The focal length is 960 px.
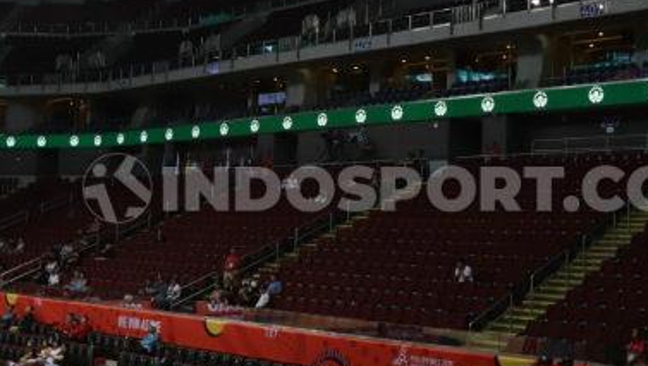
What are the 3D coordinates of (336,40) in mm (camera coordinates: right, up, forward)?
(417, 4910, 32754)

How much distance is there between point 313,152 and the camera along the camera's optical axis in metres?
35.0

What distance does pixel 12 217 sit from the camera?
39897mm

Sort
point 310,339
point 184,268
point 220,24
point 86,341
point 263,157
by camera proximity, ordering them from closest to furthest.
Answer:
point 310,339, point 86,341, point 184,268, point 263,157, point 220,24

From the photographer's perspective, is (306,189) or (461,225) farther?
(306,189)

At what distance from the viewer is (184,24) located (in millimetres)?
45015

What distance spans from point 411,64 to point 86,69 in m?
16.2

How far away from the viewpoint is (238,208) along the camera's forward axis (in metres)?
32.1

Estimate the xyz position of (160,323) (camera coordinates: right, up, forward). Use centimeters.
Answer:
(-365, -315, 2211)

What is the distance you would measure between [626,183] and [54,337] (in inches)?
551

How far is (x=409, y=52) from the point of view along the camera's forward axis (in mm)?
32281

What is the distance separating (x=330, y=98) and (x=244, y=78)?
18.1ft

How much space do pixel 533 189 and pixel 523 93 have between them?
3.53 meters

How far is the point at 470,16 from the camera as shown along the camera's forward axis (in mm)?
28597

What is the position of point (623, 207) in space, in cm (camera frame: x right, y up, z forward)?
(691, -56, 2176)

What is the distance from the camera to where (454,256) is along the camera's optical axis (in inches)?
864

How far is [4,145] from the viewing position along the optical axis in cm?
4394

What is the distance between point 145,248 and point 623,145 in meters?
15.1

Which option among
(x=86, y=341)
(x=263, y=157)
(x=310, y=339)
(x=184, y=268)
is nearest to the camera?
(x=310, y=339)

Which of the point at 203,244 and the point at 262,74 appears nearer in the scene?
the point at 203,244

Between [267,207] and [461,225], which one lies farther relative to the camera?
[267,207]

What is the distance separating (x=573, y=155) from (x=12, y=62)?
96.4 feet

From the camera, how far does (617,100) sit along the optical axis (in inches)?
965
